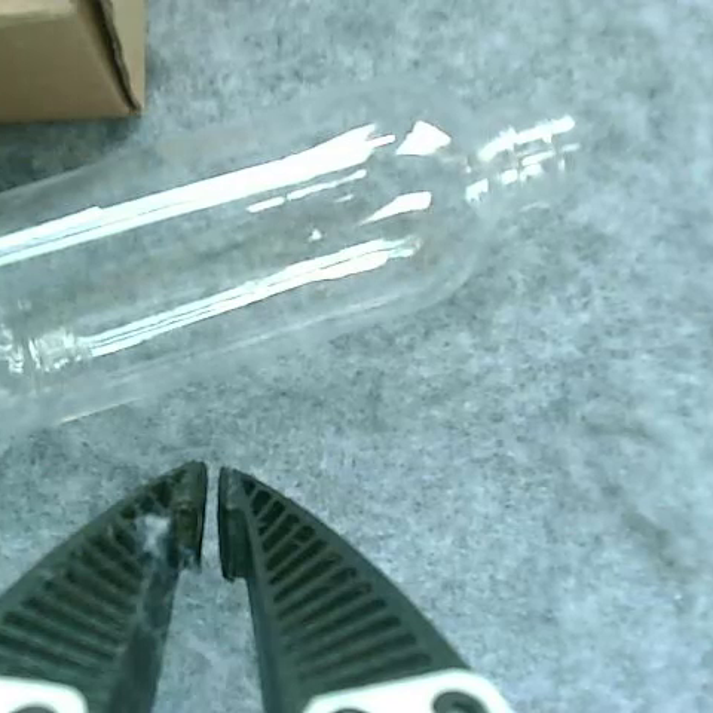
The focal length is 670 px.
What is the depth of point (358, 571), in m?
0.096
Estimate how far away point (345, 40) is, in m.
0.148
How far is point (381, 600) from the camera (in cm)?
9.1
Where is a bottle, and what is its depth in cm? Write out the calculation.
Location: (86, 288)
Edges: (222, 127), (290, 343)
Span in pixels = √((290 − 222)² + (343 − 127)²) = 226 px
Actual span ≈ 5.0 cm
Distance = focal length × actual span ÷ span in pixels = 670 × 5.0 ÷ 226 = 14.8 cm
